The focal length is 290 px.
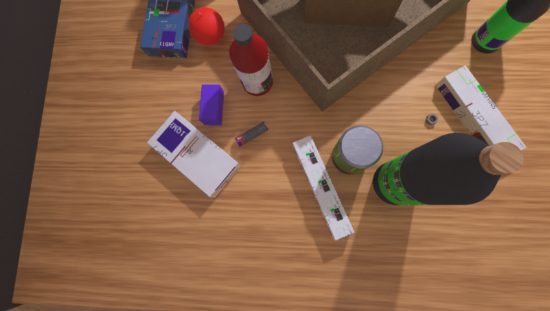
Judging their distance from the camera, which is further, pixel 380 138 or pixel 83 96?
pixel 83 96

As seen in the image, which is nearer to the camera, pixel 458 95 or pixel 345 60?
pixel 458 95

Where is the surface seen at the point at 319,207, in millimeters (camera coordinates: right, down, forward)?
(88, 102, 574)

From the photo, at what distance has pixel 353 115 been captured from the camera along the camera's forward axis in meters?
0.607

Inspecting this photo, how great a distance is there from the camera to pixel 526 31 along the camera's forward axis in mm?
610

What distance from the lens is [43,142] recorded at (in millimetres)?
648

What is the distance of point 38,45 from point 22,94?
0.126 metres

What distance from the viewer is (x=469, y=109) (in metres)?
0.550

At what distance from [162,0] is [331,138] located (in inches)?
18.97

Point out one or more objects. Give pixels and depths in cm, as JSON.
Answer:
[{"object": "battery", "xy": [251, 134], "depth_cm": 59.4}, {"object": "box", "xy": [477, 109], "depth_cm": 54.9}, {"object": "bottle", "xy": [251, 61], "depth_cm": 49.4}]

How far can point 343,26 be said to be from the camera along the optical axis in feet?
2.097

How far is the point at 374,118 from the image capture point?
1.975 feet

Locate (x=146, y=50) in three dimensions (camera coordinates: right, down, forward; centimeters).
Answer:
(-28.5, -23.2, 64.0)

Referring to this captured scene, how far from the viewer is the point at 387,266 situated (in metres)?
0.551

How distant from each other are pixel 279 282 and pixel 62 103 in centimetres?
62.2

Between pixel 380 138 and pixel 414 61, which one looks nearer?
pixel 380 138

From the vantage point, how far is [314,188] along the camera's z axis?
54.9 cm

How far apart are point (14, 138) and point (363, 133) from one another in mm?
694
